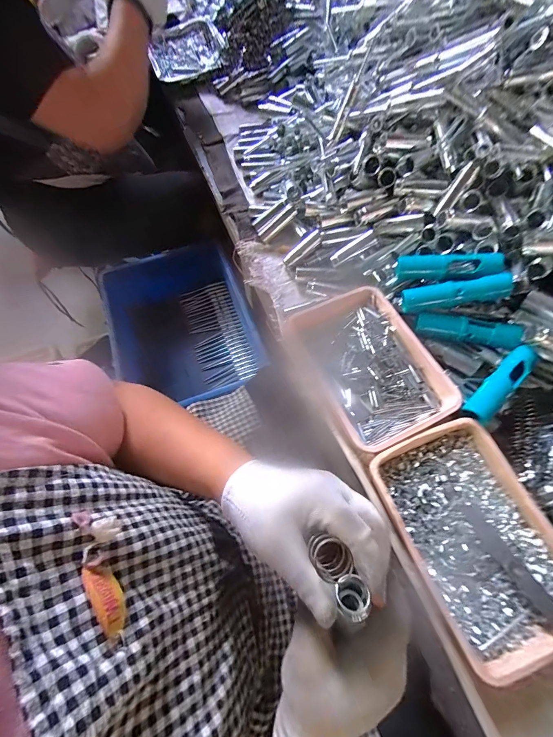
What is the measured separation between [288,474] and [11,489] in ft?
0.57

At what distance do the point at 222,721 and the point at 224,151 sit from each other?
2.609ft

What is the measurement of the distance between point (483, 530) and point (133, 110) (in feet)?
2.89

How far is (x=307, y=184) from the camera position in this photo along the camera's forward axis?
0.53 meters

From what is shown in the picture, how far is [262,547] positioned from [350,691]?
0.10 m

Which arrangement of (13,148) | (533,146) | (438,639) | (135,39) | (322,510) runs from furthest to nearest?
(13,148) → (135,39) → (533,146) → (438,639) → (322,510)

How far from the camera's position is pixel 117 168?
0.85m

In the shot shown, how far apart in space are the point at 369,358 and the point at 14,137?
0.81 meters

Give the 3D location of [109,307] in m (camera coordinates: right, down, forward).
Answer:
(-0.410, -0.150, 0.778)

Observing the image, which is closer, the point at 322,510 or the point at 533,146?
the point at 322,510

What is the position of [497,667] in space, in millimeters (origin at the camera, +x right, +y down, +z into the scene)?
(188, 255, 270)

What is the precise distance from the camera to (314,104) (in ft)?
2.06

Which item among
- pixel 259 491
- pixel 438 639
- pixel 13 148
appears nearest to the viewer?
pixel 259 491

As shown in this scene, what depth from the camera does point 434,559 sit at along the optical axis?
31.7cm

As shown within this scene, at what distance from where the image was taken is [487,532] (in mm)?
329

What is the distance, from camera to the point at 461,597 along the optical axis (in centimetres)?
30.4

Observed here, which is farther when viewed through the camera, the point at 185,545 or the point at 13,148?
the point at 13,148

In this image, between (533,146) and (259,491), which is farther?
(533,146)

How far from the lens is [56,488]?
0.20m

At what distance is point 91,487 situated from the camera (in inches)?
8.72

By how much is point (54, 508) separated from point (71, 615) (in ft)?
0.19

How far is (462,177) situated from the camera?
0.42 m

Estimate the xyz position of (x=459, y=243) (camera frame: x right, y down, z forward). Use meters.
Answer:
(0.243, -0.165, 0.421)
